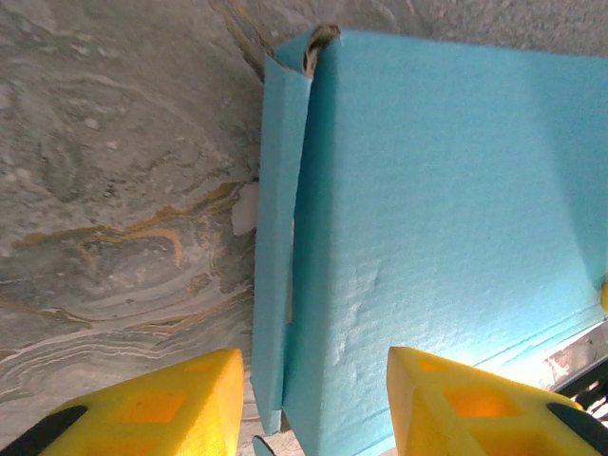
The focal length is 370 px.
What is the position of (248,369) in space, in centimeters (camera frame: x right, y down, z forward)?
(-2.6, 6.1, 16.0)

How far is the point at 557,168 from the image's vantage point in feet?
0.50

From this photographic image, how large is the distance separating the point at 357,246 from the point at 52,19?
0.09 m

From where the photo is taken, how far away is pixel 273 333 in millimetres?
120

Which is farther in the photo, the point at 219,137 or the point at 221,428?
the point at 219,137

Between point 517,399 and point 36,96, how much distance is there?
0.12 m

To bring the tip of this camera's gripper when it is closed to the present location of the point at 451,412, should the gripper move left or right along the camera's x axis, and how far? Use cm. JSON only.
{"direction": "right", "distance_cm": 2.2}

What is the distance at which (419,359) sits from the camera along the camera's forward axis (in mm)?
80

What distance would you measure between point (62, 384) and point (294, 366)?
79mm

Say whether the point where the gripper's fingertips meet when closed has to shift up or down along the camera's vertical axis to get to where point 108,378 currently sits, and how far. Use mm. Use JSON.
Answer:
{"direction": "down", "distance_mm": 18}

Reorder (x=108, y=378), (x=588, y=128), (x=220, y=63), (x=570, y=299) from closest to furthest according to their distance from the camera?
(x=220, y=63) → (x=108, y=378) → (x=588, y=128) → (x=570, y=299)

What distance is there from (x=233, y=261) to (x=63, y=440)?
80 mm

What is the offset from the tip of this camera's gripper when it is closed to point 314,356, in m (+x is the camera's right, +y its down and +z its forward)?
(0.001, 0.006, 0.027)

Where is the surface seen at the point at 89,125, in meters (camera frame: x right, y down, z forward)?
(-0.056, -0.026, 0.094)

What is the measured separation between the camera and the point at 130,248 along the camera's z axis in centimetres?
11.3

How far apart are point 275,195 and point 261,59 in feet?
0.13

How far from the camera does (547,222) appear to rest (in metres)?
0.16

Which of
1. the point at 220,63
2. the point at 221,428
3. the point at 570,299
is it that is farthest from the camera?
the point at 570,299

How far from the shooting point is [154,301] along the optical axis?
0.411ft

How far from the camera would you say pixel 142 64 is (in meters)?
0.09

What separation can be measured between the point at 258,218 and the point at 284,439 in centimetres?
14.1

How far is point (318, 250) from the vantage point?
0.11 meters

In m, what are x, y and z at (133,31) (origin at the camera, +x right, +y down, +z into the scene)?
(-0.042, -0.048, 0.089)

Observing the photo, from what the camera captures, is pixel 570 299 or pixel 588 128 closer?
pixel 588 128

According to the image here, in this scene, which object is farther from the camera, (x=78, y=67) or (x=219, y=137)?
(x=219, y=137)

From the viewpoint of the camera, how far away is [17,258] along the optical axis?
101 mm

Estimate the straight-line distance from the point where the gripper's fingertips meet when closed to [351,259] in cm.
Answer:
3.4
